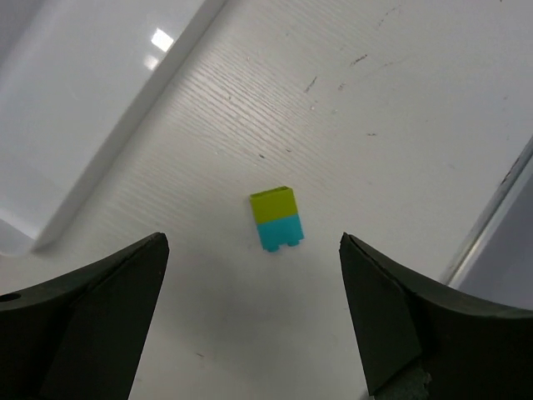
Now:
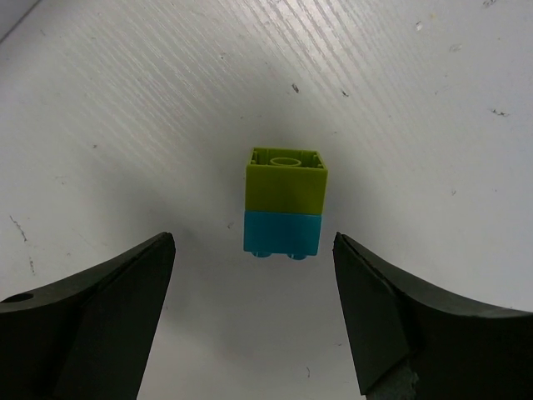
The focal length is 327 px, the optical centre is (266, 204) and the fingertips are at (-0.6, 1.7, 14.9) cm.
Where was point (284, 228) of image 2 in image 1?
[281, 227]
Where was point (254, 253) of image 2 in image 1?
[269, 250]
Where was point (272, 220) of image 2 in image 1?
[273, 225]
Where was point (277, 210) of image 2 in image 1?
[274, 218]
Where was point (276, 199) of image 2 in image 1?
[271, 212]
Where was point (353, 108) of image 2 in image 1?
[296, 156]
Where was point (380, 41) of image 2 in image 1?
[296, 120]
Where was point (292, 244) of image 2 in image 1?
[288, 235]
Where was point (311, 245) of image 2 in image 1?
[298, 232]
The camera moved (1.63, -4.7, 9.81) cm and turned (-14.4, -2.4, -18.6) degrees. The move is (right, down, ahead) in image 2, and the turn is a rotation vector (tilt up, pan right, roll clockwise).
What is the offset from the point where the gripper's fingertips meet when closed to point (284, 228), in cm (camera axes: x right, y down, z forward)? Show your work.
In image 1: (281, 227)
Lens distortion: small
Without the rotation = (281, 227) rotated by (14.4, 2.4, 18.6) degrees = (300, 151)
Parallax in y = 151 - 228 = -77 px
Pixels from centre = 151 - 204 = -53 px
Depth = (focal length * move down - pixels from centre * move ahead) / parallax = (327 * (-4.7) - (-53) * 9.81) / (-77) = (-1536.9 - (-519.93)) / (-77) = -1016.97 / (-77) = 13.2 cm
Right of the camera = (x - centre x) * depth / focal length = (284 - 266) * 13.2 / 327 = 0.7 cm
Down from the camera = (y - centre y) * depth / focal length = (228 - 204) * 13.2 / 327 = 1.0 cm
From the fingertips = (right, down, depth) - fingertips = (0.7, 1.0, 13.2) - (-0.6, 1.7, 14.9) = (1.3, -0.7, -1.7) cm
Would the fingertips close on that exact spot? maybe
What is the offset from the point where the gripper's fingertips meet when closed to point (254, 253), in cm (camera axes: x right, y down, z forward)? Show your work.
In image 1: (269, 250)
Lens distortion: small
Without the rotation = (269, 250) rotated by (14.4, 2.4, 18.6) degrees = (281, 170)
Parallax in y = 170 - 253 = -83 px
Pixels from centre = 170 - 204 = -34 px
Depth = (focal length * move down - pixels from centre * move ahead) / parallax = (327 * (-4.7) - (-34) * 9.81) / (-83) = (-1536.9 - (-333.54)) / (-83) = -1203.36 / (-83) = 14.5 cm
Right of the camera = (x - centre x) * depth / focal length = (254 - 266) * 14.5 / 327 = -0.5 cm
Down from the camera = (y - centre y) * depth / focal length = (253 - 204) * 14.5 / 327 = 2.2 cm
From the fingertips = (right, down, depth) - fingertips = (-0.5, 2.2, 14.5) - (-0.6, 1.7, 14.9) = (0.1, 0.5, -0.4) cm
Would the fingertips close on that exact spot? yes
